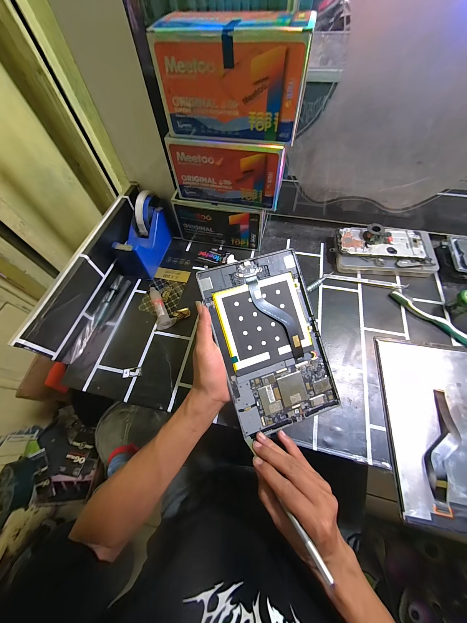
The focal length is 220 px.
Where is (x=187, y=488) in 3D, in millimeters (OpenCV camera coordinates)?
(-95, 369, 455)

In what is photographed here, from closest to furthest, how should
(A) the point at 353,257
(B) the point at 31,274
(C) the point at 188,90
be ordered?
(C) the point at 188,90, (A) the point at 353,257, (B) the point at 31,274

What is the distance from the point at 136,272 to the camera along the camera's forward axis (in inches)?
17.42

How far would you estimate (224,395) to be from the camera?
0.939 ft

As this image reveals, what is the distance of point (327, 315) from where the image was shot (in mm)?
388

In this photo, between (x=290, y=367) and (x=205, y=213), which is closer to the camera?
(x=290, y=367)

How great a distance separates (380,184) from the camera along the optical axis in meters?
0.392

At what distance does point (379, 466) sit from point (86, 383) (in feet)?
1.424

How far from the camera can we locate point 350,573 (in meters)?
0.243

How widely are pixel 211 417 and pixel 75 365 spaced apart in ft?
0.790

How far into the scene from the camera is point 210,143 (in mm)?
313

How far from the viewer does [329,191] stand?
16.56 inches

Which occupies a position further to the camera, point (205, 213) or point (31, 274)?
point (31, 274)

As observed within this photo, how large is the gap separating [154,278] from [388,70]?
0.461 m

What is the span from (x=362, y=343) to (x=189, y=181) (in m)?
0.397

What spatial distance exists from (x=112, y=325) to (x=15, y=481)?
0.864m

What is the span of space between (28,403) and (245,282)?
3.551 feet

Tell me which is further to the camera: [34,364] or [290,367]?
[34,364]

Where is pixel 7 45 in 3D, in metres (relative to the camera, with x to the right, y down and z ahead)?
(-0.536, -0.629, 0.518)

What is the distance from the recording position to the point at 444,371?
1.103 ft

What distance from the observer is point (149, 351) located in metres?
0.369

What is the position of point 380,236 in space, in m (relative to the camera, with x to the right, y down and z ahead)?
(0.273, -0.140, 0.407)

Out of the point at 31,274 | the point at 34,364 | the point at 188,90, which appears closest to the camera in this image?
the point at 188,90
